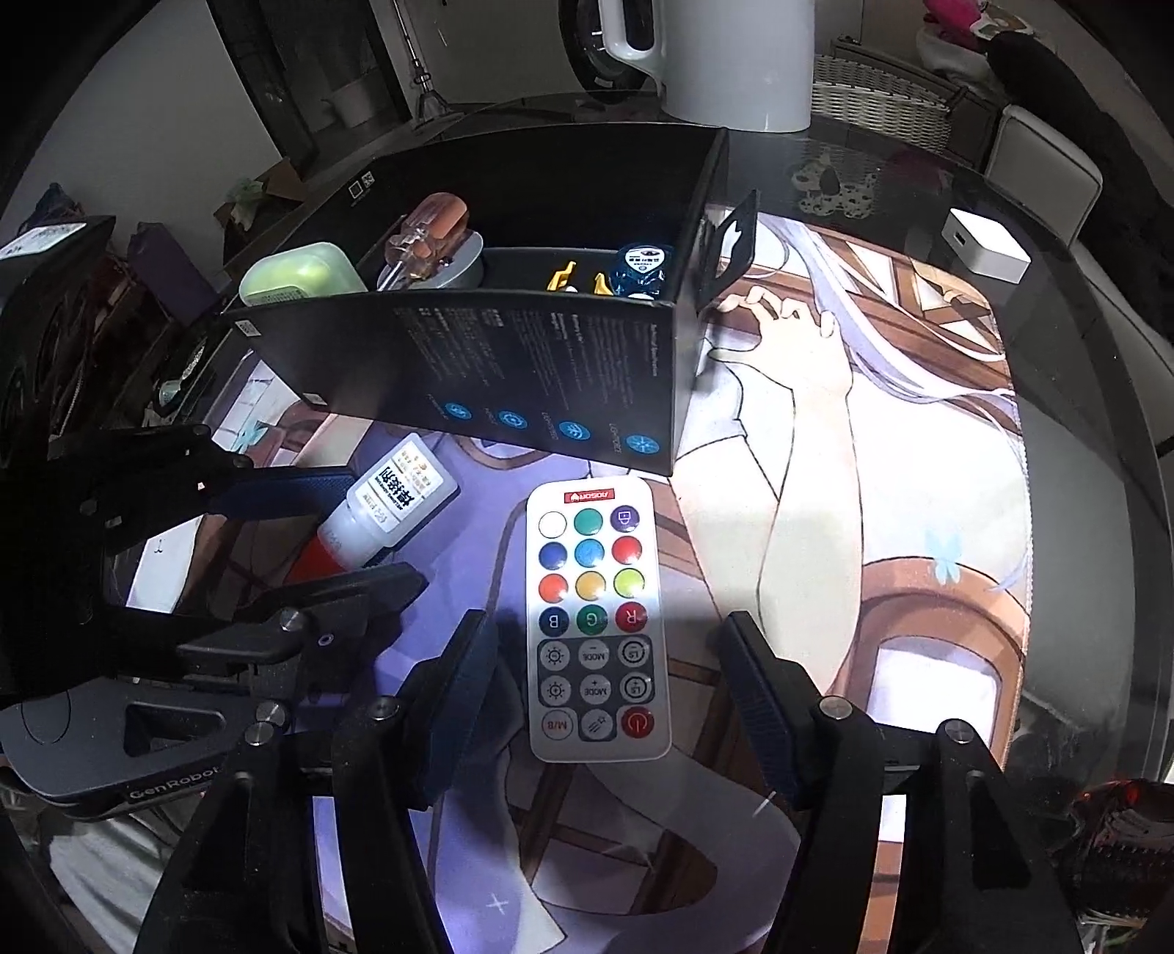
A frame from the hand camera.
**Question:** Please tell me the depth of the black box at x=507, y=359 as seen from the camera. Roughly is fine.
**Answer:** about 11 centimeters

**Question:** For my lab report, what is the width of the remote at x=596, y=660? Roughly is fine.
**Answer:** about 4 centimeters

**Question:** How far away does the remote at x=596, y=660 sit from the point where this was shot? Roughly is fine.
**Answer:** about 12 centimeters

